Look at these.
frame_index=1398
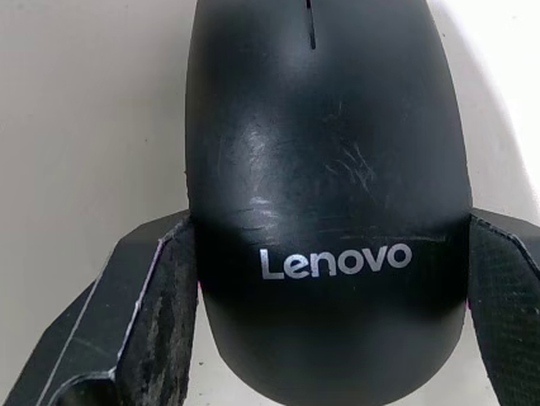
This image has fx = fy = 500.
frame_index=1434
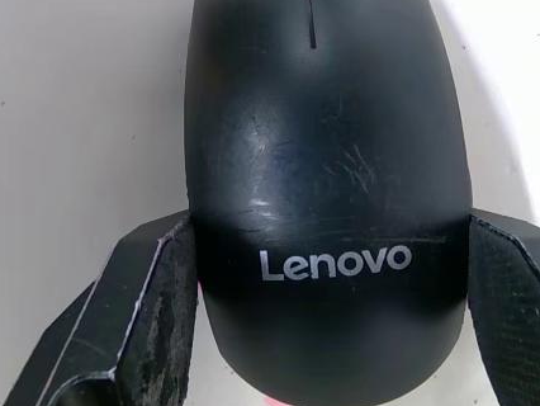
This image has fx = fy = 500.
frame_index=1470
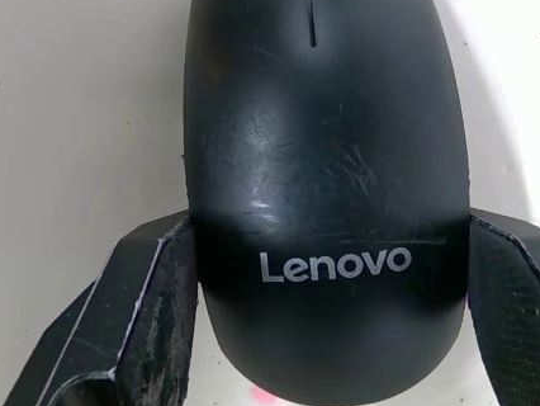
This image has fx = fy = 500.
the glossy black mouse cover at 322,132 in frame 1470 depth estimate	8.6 cm
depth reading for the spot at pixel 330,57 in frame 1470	9.0 cm
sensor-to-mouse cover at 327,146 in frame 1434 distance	8.6 cm
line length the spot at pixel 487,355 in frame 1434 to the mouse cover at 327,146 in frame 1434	4.5 cm
